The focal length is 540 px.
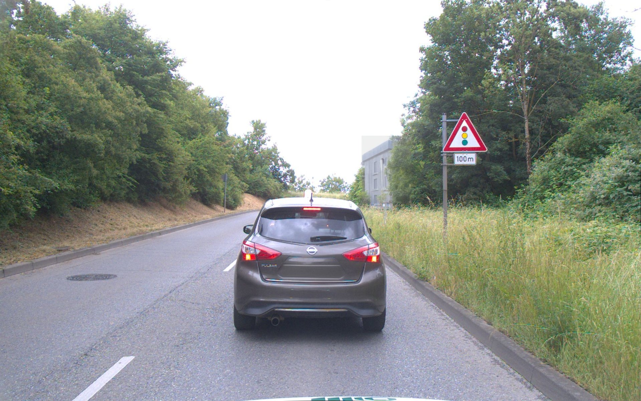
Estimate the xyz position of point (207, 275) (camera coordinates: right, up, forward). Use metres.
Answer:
(-2.32, -1.47, 10.59)

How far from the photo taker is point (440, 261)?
8904mm

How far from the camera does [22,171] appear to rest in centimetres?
1238

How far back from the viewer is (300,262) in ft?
19.0

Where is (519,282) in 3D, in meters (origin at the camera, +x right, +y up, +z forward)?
(2.13, -0.89, 5.92)

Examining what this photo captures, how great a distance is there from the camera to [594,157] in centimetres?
2185

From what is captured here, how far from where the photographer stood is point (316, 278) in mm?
5733

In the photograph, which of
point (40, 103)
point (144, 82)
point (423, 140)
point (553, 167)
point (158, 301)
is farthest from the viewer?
point (423, 140)

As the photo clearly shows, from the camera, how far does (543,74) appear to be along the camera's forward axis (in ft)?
96.9

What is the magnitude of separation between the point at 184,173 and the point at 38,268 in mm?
19989

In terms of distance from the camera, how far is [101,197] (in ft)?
72.5

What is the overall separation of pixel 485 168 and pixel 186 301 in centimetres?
2573

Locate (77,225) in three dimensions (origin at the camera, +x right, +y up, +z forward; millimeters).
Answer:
(-7997, -877, 17368)

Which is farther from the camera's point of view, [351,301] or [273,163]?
[273,163]

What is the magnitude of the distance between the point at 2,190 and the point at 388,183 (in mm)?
14745

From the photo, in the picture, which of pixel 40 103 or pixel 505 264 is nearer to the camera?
pixel 505 264

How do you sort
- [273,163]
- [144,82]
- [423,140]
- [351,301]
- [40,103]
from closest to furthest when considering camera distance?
[351,301]
[40,103]
[144,82]
[423,140]
[273,163]

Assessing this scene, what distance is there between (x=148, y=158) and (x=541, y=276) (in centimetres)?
2163

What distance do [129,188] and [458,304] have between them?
21023 mm

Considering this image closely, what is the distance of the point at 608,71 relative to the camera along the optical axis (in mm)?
35488

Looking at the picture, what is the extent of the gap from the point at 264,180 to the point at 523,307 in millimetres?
66688

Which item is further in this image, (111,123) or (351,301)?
(111,123)

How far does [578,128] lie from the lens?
2182 centimetres
